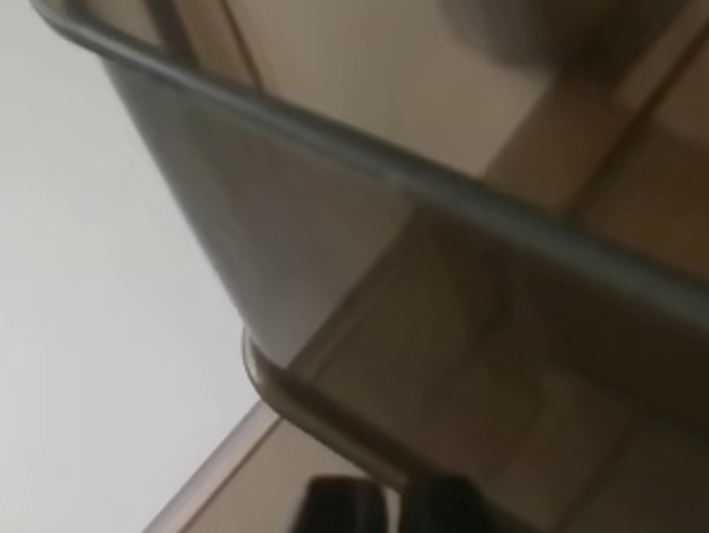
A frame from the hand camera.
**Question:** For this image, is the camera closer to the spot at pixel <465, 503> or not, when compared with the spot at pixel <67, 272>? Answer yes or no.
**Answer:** yes

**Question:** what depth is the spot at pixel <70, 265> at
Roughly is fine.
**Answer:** around 513mm

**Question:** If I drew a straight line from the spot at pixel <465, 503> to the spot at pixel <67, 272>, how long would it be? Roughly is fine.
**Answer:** around 415mm

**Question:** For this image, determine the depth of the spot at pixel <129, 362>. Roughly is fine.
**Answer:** around 478mm

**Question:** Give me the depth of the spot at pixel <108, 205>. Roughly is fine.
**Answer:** around 526mm

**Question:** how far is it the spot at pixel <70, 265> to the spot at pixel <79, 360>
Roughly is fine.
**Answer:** around 44mm

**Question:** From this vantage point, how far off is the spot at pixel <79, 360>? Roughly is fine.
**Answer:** around 484mm

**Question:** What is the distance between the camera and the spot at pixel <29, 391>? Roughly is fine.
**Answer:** around 483mm

